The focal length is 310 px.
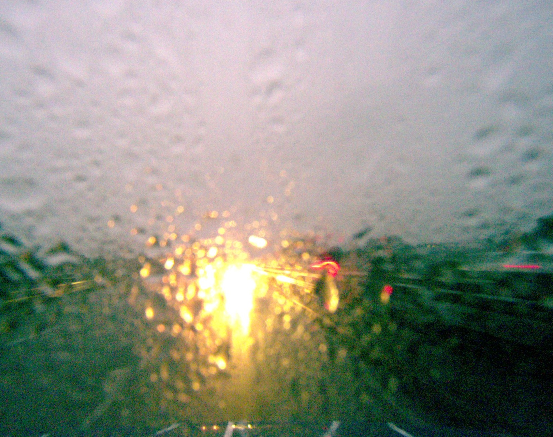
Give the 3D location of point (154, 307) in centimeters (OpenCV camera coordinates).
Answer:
(-492, 351, 1146)

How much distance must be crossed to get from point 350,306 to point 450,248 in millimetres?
83534

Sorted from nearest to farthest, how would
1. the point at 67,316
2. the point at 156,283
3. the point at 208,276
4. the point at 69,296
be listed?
the point at 67,316 < the point at 69,296 < the point at 156,283 < the point at 208,276

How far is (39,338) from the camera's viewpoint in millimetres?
6376

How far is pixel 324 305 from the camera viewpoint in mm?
10208

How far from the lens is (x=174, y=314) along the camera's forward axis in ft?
32.2

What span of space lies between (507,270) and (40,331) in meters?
15.7

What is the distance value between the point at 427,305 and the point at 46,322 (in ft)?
34.0

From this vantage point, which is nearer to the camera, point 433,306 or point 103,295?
point 433,306

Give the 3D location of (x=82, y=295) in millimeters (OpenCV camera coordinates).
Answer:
(-11862, 4559, 16886)

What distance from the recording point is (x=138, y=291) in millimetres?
18627

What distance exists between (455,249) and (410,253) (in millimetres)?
9537

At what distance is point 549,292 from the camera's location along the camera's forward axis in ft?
15.2

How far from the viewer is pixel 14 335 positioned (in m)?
6.85

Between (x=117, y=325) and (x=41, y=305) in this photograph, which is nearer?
(x=117, y=325)

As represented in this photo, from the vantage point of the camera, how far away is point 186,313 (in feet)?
32.6

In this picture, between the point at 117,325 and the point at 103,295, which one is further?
the point at 103,295

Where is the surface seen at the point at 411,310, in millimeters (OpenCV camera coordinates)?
(3149, 2238, 7711)

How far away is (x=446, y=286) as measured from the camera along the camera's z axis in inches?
292

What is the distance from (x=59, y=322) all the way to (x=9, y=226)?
1493 cm

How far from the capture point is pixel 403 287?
887 centimetres

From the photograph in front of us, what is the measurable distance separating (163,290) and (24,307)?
8.21 metres

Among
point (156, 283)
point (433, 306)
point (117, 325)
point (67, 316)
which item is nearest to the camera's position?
point (433, 306)
